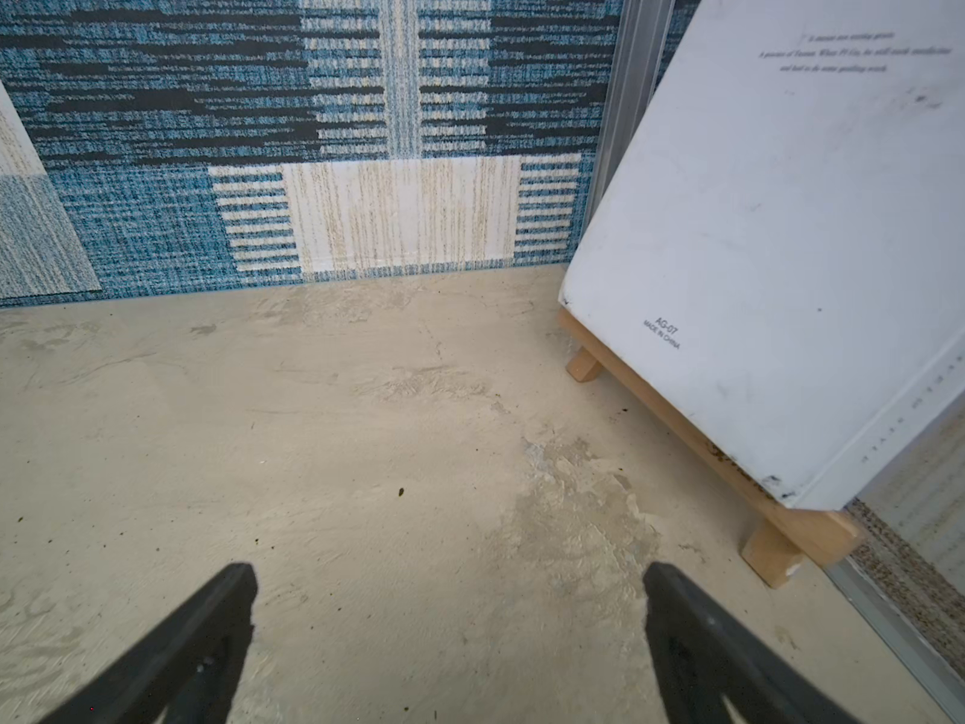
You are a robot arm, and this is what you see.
Question: How far left/right must the TCP travel to sit in line with the pale wooden stand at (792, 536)? Tell me briefly.
Answer: For the pale wooden stand: 14.8 cm to the right.

Question: Given the gripper's current pointing direction, how far ahead of the fingertips is the pale wooden stand? Tell me briefly.
Answer: Around 6.5 cm forward.

